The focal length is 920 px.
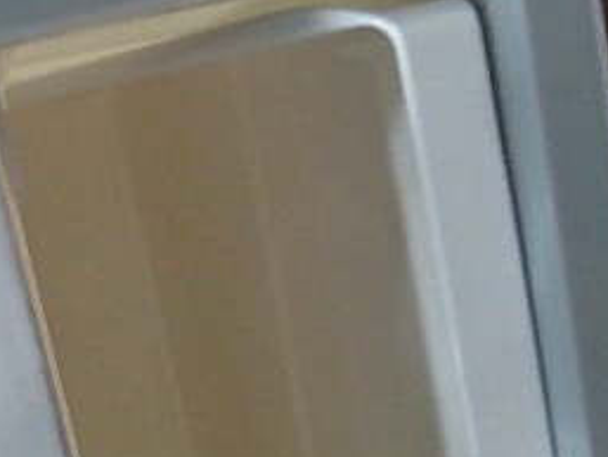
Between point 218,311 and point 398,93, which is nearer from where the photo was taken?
point 398,93

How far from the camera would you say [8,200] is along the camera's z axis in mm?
111

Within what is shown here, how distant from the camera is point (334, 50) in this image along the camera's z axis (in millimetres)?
137

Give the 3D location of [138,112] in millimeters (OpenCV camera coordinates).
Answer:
(-33, -23, 178)

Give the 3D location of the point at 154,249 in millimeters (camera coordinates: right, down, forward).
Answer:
(-31, 4, 191)

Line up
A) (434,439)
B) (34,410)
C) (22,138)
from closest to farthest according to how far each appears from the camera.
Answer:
1. (34,410)
2. (434,439)
3. (22,138)

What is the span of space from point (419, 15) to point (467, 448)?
62mm

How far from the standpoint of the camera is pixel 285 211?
162 mm

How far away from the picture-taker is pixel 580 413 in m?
0.135

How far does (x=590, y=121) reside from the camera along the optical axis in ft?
0.424

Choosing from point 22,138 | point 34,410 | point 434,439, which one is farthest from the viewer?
point 22,138

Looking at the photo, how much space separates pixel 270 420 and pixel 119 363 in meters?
0.036

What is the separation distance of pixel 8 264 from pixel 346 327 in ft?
0.225

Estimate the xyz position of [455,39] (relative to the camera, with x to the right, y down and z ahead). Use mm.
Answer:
(20, -25, 127)

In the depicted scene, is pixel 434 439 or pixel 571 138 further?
pixel 434 439

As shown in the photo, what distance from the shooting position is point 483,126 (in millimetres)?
129

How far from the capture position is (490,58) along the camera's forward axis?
129 millimetres

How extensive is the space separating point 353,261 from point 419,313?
17mm

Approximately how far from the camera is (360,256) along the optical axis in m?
0.152

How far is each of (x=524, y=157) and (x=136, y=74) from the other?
0.054 meters

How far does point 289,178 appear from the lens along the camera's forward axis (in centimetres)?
15.9

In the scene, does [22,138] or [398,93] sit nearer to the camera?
[398,93]

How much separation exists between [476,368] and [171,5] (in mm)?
67
